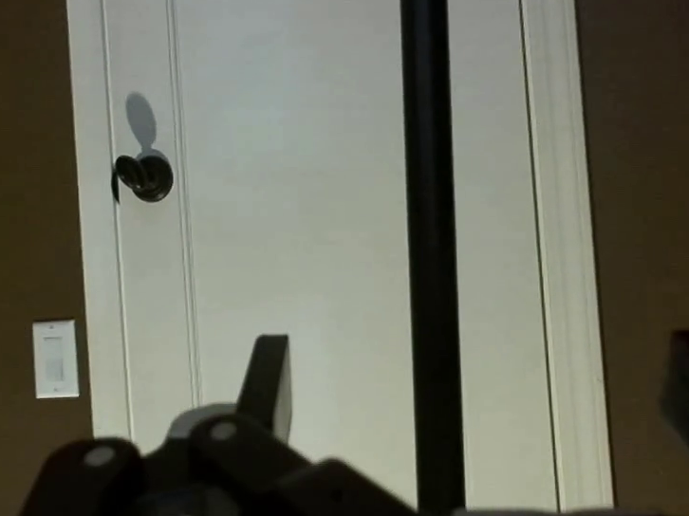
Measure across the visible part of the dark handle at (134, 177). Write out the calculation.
Real span ≈ 8.4 cm
Edges: (112, 177), (173, 177)
Span in the image = 173 − 112 = 61 px
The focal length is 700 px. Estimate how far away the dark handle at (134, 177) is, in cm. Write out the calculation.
Depth = focal length × real span ÷ span in the image = 700 × 8.4 ÷ 61 = 96.4 cm
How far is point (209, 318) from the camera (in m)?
0.98
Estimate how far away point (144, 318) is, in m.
1.01
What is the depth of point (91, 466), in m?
0.10
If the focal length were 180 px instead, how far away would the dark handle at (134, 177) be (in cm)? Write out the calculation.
Depth = focal length × real span ÷ span in the image = 180 × 8.4 ÷ 61 = 24.8 cm
